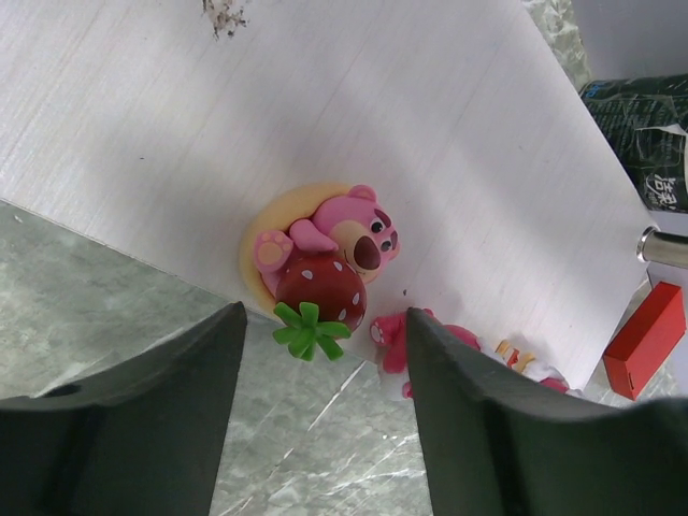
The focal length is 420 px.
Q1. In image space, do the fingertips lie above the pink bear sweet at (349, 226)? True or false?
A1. False.

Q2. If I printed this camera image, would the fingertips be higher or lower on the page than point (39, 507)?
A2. Higher.

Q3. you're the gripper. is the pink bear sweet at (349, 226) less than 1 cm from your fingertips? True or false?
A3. False.

